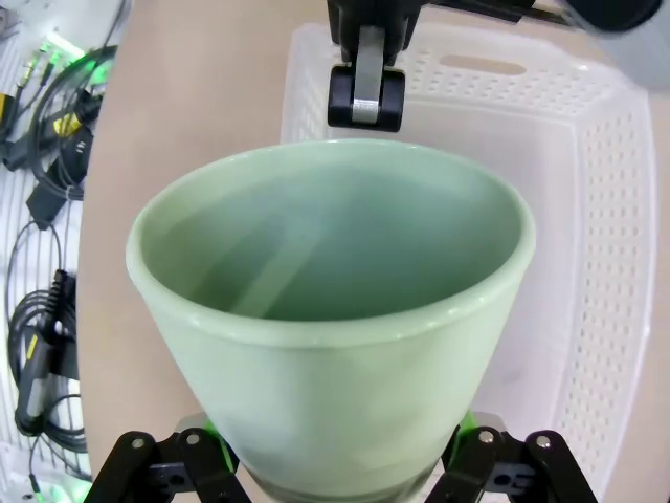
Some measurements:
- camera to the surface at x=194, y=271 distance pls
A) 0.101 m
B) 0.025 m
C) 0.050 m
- A
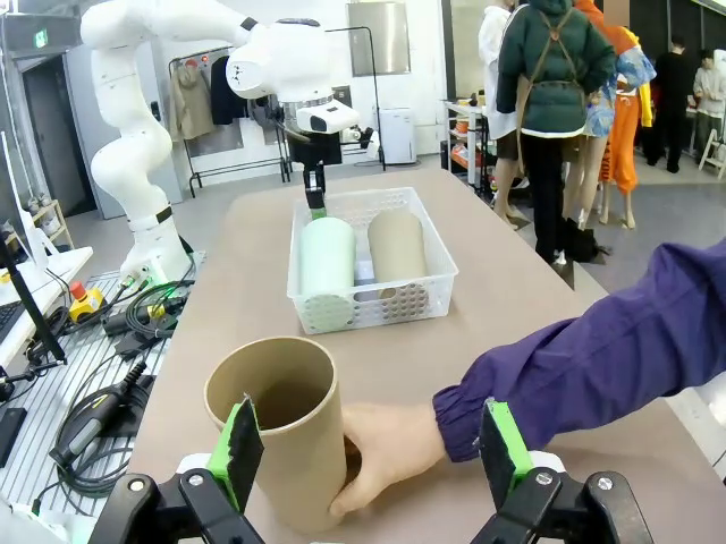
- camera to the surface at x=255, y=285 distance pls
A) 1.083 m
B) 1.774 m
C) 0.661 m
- C
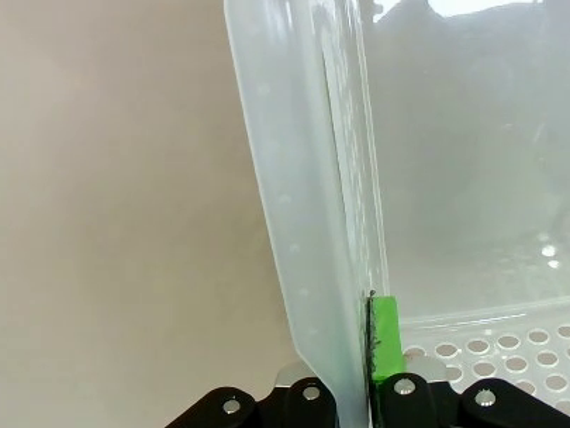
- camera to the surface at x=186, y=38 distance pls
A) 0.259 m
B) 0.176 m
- B
